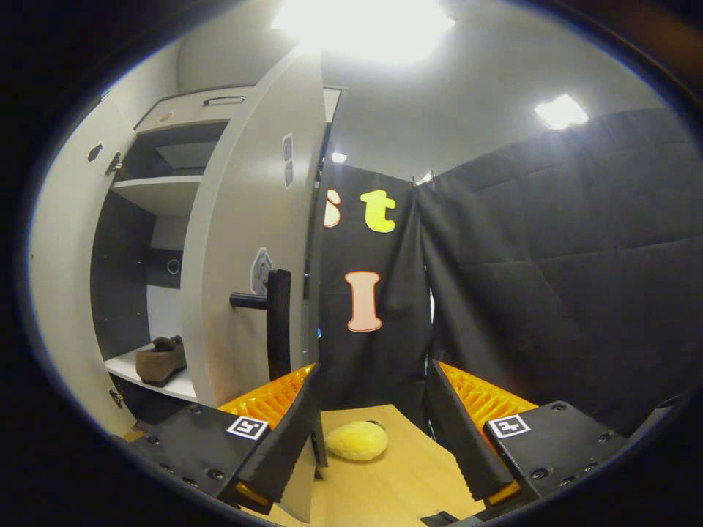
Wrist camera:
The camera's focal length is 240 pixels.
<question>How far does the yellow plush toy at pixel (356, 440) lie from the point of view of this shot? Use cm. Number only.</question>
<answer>44.7</answer>
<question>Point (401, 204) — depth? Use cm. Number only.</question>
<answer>122.7</answer>
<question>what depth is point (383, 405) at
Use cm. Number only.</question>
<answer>93.3</answer>
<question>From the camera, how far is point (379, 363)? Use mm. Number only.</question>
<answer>977</answer>
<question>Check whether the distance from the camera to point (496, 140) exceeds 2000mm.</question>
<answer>no</answer>
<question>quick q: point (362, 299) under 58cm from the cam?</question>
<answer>no</answer>
